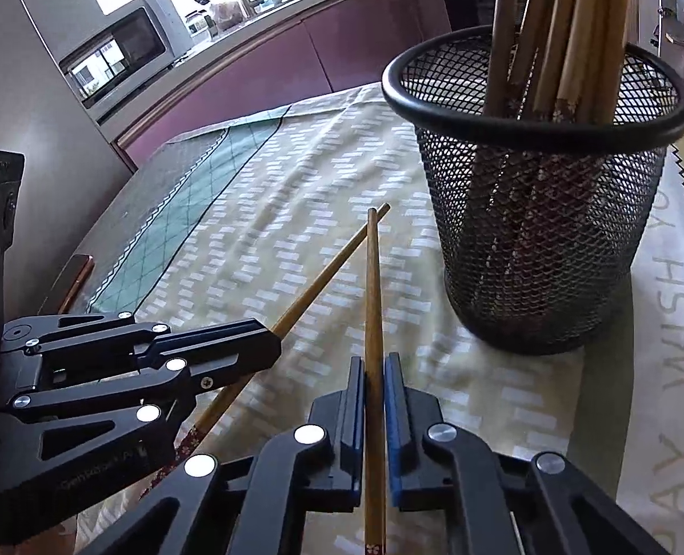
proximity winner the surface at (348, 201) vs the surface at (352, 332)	The surface at (352, 332)
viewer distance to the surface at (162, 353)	12.2 cm
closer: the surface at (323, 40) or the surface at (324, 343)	The surface at (324, 343)
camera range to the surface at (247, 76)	81.2 cm
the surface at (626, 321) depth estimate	10.9 cm
